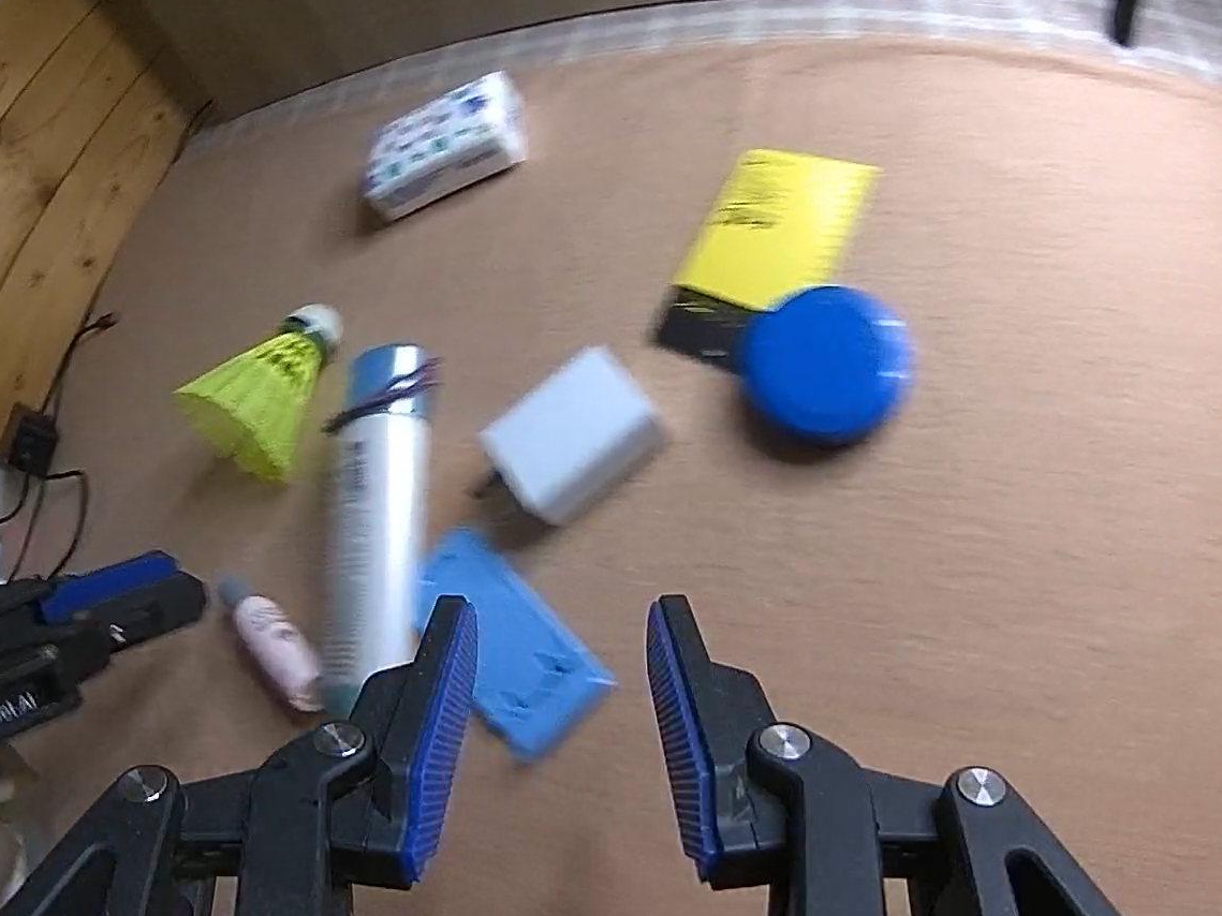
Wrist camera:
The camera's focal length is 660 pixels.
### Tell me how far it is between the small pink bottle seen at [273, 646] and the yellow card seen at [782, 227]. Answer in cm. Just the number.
23.9

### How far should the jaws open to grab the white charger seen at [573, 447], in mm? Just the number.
49

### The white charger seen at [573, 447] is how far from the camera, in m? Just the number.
0.193

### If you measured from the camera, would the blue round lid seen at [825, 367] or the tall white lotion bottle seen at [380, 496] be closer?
blue round lid

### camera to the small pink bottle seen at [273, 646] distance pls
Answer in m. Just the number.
0.222

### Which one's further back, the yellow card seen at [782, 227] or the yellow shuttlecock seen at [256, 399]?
yellow shuttlecock

